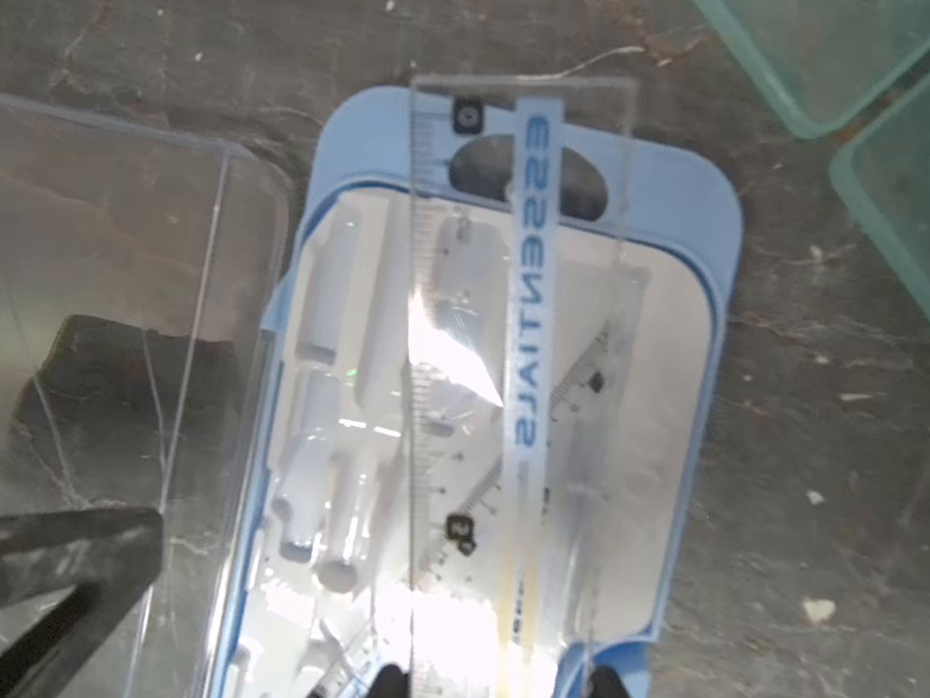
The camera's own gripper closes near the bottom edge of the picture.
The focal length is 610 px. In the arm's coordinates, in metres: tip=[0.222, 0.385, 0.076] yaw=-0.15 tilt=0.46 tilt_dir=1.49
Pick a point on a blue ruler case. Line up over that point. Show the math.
Blue ruler case: at (691, 197)
Spot straight below the gripper: (517, 579)
Offset right in the picture ≈ 0.040 m
Offset up in the picture ≈ 0.083 m
Picture right, in the arm's axes = (cos(yaw), sin(yaw)) = (cos(-0.15), sin(-0.15)) = (0.989, -0.149)
Picture up, in the arm's axes = (-sin(yaw), cos(yaw)) = (0.149, 0.989)
Move = offset right × picture right + offset up × picture up = 0.040 × (0.989, -0.149) + 0.083 × (0.149, 0.989) = (0.052, 0.076) m
Target = tip + move = (0.222, 0.385) + (0.052, 0.076) = (0.274, 0.461) m
Distance to move = √(0.052² + 0.076²) = 0.092 m
Lined up before the move (within 0.02 m)? 0.092 ≥ 0.02, so no
